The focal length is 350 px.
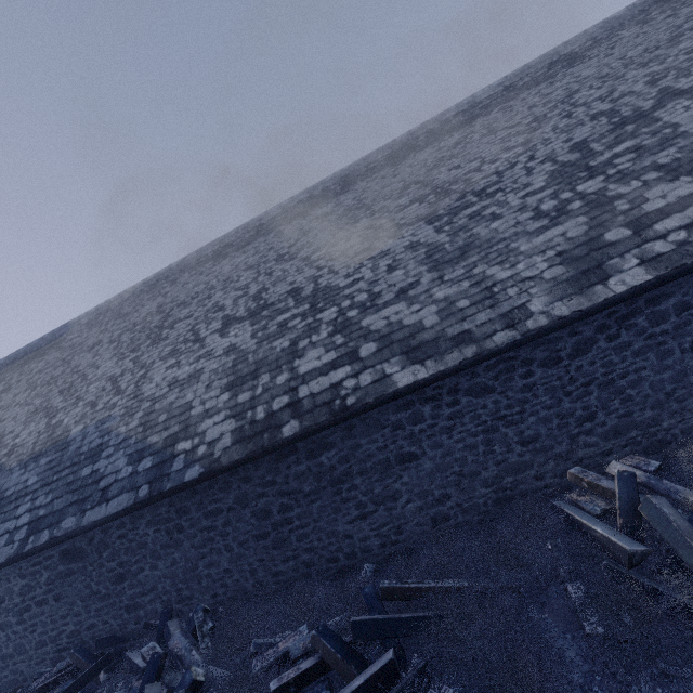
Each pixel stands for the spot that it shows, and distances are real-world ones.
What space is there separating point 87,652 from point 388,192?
12.7m

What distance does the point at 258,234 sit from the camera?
38.9ft

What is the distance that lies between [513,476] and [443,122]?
1062 cm

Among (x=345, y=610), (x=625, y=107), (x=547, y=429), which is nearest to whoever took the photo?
(x=345, y=610)

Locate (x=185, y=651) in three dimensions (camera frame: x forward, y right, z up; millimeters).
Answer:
(5605, -2601, -4931)

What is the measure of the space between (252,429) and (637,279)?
653cm

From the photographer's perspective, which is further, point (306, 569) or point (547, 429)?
point (306, 569)

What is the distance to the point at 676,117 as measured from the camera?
21.9 ft

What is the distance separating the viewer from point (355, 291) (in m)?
7.57

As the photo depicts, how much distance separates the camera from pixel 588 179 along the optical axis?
6668 mm

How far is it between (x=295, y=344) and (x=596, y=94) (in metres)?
9.40

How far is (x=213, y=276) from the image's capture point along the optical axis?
439 inches

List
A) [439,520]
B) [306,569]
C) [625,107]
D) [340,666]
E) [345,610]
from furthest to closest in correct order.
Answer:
[625,107] → [306,569] → [439,520] → [345,610] → [340,666]

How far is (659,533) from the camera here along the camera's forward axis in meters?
3.91

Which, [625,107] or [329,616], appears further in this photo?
[625,107]

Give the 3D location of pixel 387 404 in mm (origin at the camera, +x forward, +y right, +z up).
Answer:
(5828, 683, -974)

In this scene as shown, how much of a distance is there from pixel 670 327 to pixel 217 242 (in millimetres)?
12480

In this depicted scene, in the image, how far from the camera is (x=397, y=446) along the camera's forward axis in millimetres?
5855

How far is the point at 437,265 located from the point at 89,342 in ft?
38.7

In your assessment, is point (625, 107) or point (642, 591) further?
point (625, 107)

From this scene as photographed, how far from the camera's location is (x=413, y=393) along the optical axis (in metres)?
5.75

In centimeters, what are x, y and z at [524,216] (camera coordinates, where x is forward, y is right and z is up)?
(682, 350, 257)

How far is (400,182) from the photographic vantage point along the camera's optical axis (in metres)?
10.0
